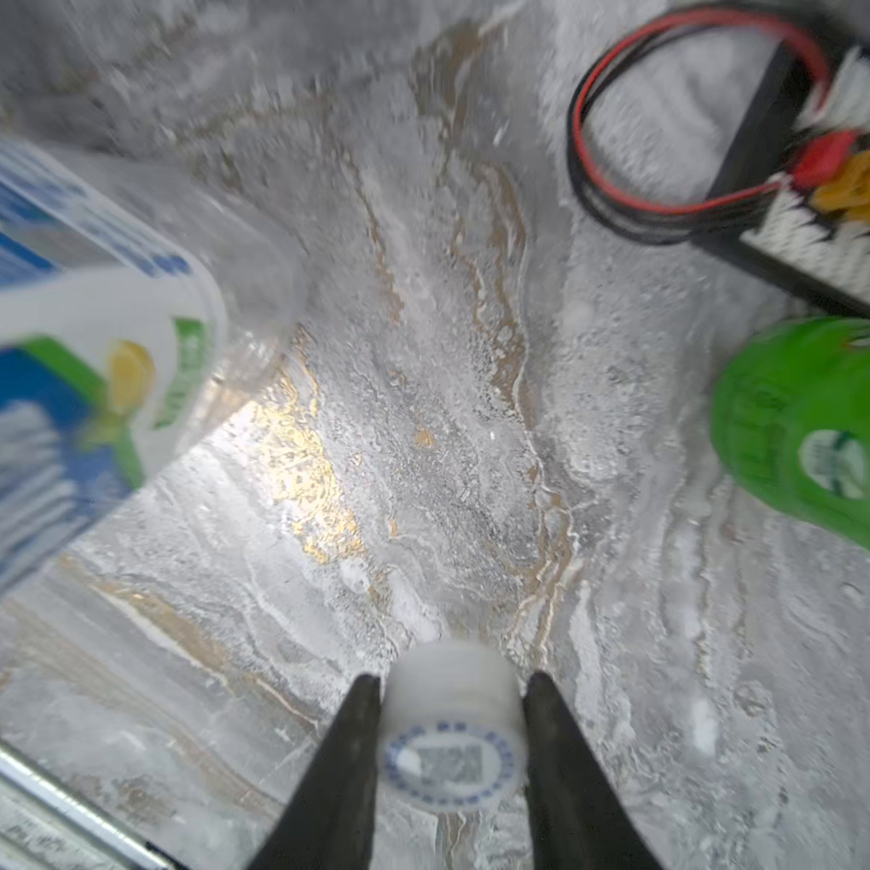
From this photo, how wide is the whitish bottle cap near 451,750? 0.024 metres.
